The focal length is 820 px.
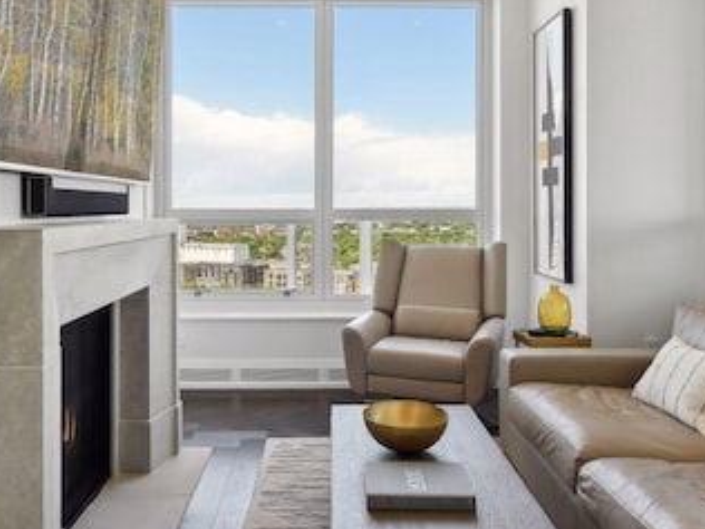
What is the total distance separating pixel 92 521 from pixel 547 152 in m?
3.13

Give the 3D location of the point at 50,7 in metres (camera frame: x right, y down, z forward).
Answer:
(-0.90, -0.77, 2.38)

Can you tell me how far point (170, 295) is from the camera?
13.2ft

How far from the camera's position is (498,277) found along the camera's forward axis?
4.93 meters

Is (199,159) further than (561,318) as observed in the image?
Yes

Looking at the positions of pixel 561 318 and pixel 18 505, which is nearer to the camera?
pixel 18 505

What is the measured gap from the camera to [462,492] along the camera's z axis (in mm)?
2234

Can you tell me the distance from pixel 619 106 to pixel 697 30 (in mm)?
524

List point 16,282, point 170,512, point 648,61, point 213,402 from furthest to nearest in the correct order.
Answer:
point 213,402, point 648,61, point 170,512, point 16,282

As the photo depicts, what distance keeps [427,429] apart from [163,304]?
1819 mm

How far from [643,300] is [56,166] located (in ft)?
9.43

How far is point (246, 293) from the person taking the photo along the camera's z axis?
18.4ft

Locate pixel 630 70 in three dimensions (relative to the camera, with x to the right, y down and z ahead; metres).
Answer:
(1.36, -0.96, 4.02)

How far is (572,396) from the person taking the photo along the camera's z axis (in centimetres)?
334

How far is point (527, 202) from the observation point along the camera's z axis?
5311 millimetres

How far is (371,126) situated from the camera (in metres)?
5.60

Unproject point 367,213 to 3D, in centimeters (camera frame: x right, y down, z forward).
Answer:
(10, -36, 564)

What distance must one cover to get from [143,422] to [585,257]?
2272mm

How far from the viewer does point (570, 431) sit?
289cm

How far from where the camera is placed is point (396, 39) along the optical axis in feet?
18.3

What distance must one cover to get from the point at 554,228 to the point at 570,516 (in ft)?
6.92

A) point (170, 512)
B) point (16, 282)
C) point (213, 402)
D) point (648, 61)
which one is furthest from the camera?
point (213, 402)
